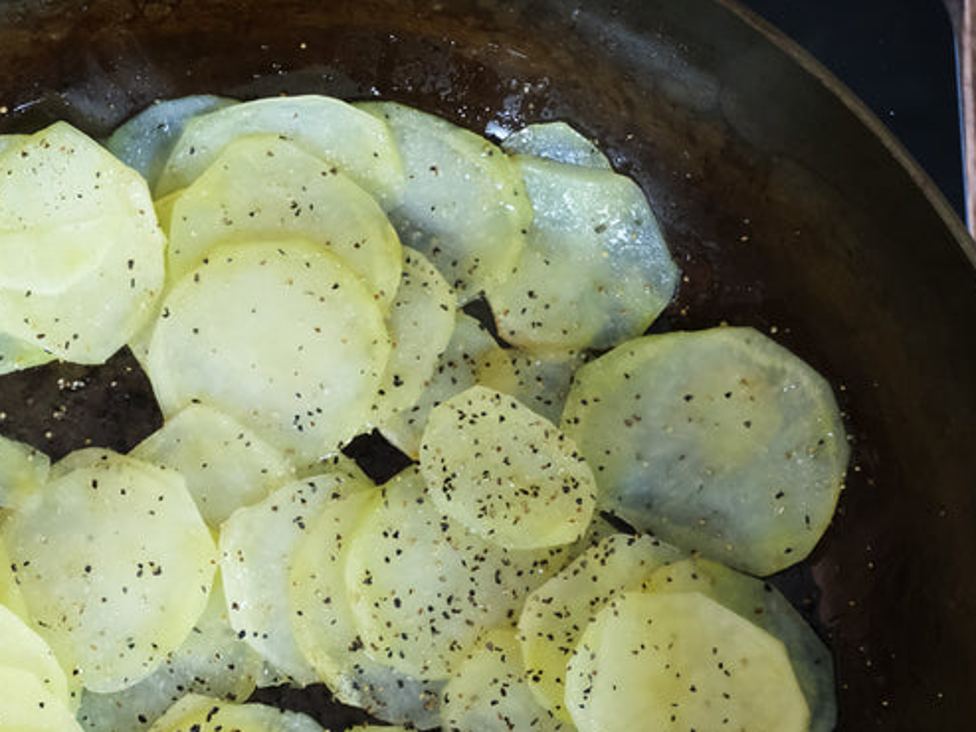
Is the surface at (x=442, y=368) less than 80 centimeters out from the lens? True or false?
=> True
Is the surface at (x=864, y=570) less than 60 centimeters out from the lens? True or false?
=> True
Is the raw potato slice at (x=713, y=444) less than 20 centimeters out from the lens? True or false?
=> False
